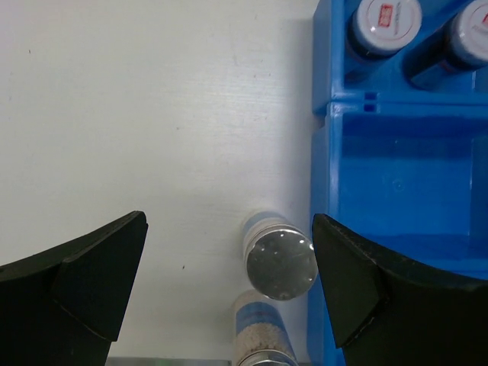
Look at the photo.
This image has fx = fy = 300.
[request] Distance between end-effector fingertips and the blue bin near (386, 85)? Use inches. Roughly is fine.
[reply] Roughly 13 in
